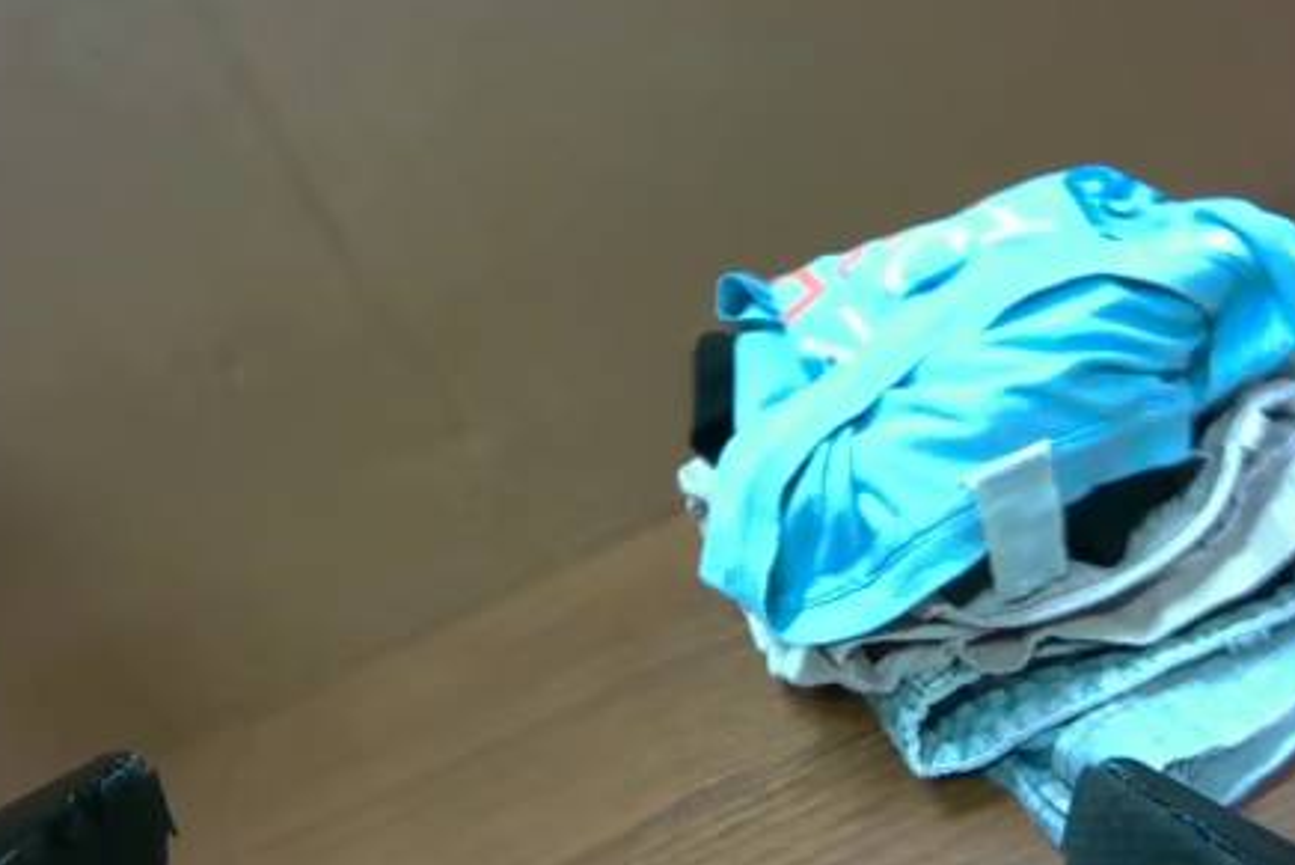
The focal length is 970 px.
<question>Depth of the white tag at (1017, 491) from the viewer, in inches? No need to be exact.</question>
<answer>12 in</answer>
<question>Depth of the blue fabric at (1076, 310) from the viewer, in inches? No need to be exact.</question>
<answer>12 in</answer>
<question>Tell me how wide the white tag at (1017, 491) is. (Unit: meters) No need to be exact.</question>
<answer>0.03 m</answer>
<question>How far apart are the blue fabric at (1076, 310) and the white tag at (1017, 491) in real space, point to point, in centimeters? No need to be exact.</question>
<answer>6 cm</answer>
